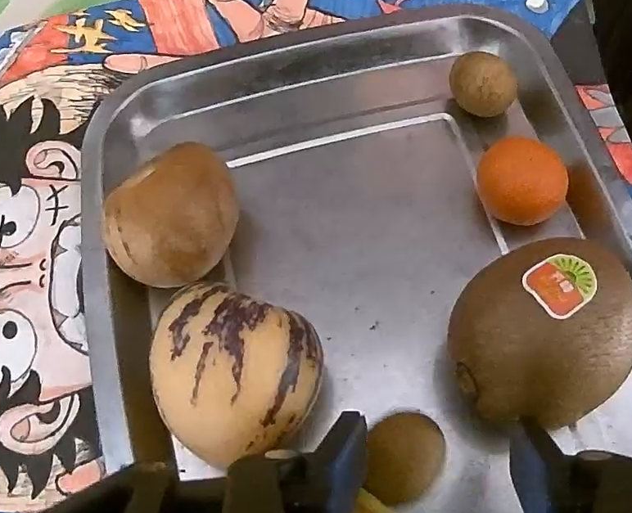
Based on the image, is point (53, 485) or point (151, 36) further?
point (151, 36)

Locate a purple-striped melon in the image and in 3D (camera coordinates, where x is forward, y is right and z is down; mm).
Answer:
(233, 371), at (160, -22, 30)

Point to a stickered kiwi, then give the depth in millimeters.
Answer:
[544, 335], 157 millimeters

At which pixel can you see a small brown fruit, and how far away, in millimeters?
(405, 457), 170 millimeters

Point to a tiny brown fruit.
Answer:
(483, 85)

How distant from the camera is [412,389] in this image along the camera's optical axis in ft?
0.66

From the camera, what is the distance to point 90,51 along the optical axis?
10.71 inches

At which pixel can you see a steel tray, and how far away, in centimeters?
(352, 77), 25.9 centimeters

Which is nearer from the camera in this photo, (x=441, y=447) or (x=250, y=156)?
(x=441, y=447)

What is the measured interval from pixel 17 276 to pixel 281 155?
0.389 feet

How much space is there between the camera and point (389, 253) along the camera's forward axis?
0.22 m

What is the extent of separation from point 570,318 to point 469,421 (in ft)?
0.19

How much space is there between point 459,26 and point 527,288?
0.485 feet

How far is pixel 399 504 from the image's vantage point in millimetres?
175

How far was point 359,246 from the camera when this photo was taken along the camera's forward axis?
226mm

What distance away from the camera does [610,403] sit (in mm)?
191

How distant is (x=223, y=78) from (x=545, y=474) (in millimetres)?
211

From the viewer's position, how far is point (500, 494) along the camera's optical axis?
182 mm

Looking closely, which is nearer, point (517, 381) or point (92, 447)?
point (517, 381)

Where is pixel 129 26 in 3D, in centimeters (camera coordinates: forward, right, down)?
(27.5, -9.5, -11.1)

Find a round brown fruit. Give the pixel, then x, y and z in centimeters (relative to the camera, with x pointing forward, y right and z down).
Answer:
(172,216), at (19.1, -4.6, -1.3)

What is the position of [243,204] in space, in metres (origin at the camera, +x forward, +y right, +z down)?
(0.236, -0.028, -0.020)

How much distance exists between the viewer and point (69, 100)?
0.877ft
